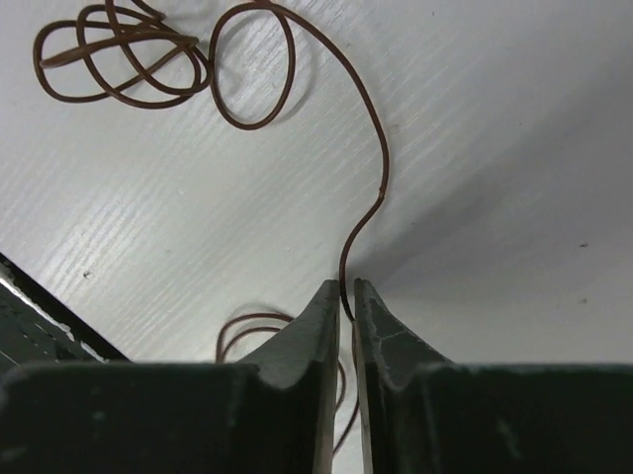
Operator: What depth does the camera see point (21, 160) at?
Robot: That's 6.4 inches.
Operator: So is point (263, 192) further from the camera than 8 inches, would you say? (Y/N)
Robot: N
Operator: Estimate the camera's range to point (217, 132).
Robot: It's roughly 5.6 inches from the lens.
